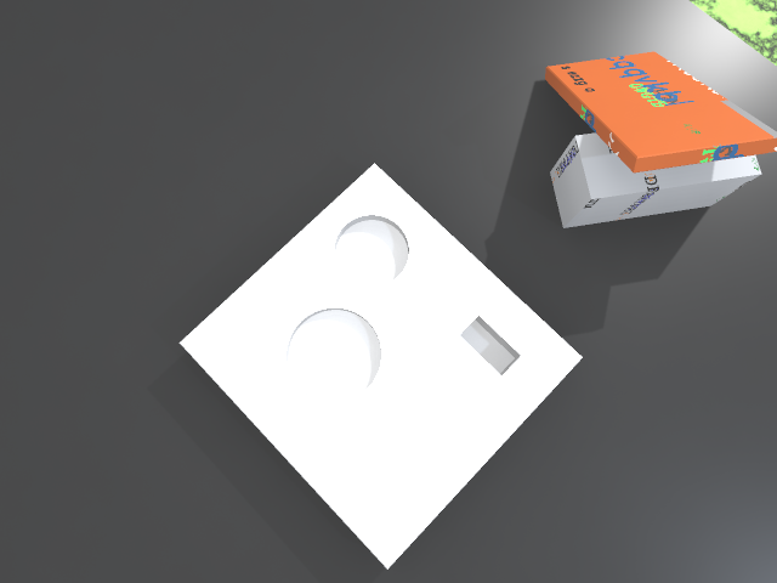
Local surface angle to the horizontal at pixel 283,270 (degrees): 0
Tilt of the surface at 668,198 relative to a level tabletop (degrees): 90
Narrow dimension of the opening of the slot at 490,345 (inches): 0.5
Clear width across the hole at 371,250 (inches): 1.4
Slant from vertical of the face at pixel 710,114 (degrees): 54
